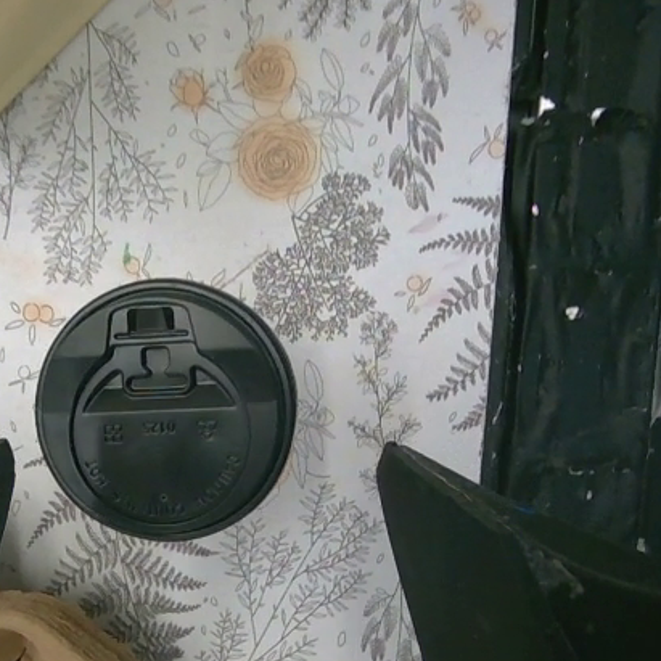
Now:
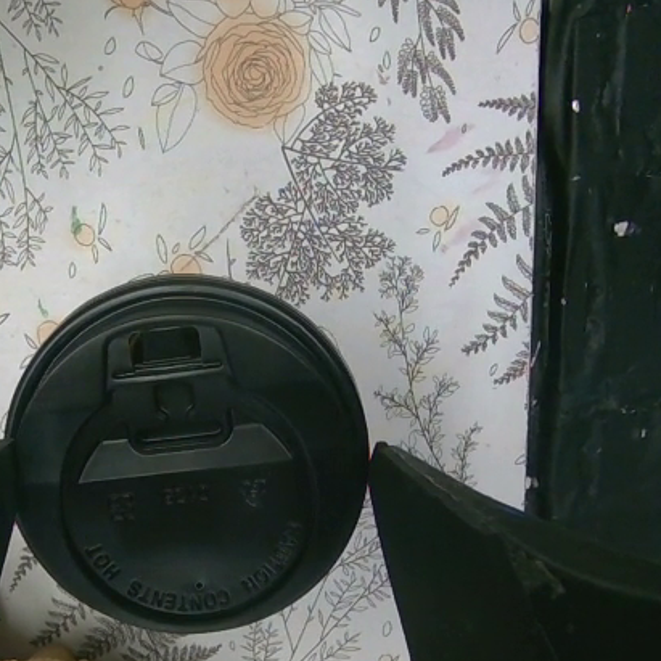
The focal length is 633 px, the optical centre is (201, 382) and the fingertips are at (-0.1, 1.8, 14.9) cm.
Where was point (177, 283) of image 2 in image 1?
[169, 282]
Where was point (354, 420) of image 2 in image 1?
[280, 382]
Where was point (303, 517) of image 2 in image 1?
[240, 452]
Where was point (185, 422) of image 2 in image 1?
[163, 376]
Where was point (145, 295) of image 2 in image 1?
[145, 287]
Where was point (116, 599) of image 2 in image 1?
[102, 499]
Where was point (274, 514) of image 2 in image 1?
[220, 448]
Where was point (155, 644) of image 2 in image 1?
[138, 616]
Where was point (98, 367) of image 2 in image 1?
[104, 329]
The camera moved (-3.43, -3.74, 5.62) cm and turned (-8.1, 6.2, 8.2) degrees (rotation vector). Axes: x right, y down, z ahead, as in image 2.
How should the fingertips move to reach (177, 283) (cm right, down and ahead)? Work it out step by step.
Same point in image 1: (169, 282)
Lens distortion: small
Corrected for the turn = (169, 282) rotated by (8.1, -6.2, -8.2) degrees = (76, 197)
Disparity in x = 76 − 177 = -101 px
Pixels from centre = 76 − 201 = -125 px
Depth = (focal length × move right − pixels from centre × move ahead) / disparity = (633 × (-3.43) − (-125) × 5.62) / (-101) = (-2171.19 − (-702.5)) / (-101) = -1468.69 / (-101) = 14.5 cm
Right of the camera = (x − centre x) × depth / focal length = (177 − 201) × 14.5 / 633 = -0.5 cm
Down from the camera = (y − centre y) × depth / focal length = (283 − 382) × 14.5 / 633 = -2.3 cm
From the fingertips = (right, down, depth) − fingertips = (-0.5, -2.3, 14.5) − (-0.1, 1.8, 14.9) = (-0.4, -4.1, -0.4) cm
Between the fingers? no
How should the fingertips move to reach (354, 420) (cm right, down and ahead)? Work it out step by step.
Same point in image 1: (280, 382)
Lens distortion: small
Corrected for the turn = (280, 382) rotated by (8.1, -6.2, -8.2) degrees = (204, 286)
Disparity in x = 204 − 354 = -150 px
Pixels from centre = 204 − 201 = 3 px
Depth = (focal length × move right − pixels from centre × move ahead) / disparity = (633 × (-3.43) − 3 × 5.62) / (-150) = (-2171.19 − 16.86) / (-150) = -2188.05 / (-150) = 14.6 cm
Right of the camera = (x − centre x) × depth / focal length = (354 − 201) × 14.6 / 633 = 3.5 cm
Down from the camera = (y − centre y) × depth / focal length = (420 − 382) × 14.6 / 633 = 0.9 cm
From the fingertips = (right, down, depth) − fingertips = (3.5, 0.9, 14.6) − (-0.1, 1.8, 14.9) = (3.6, -0.9, -0.3) cm
Between the fingers? maybe
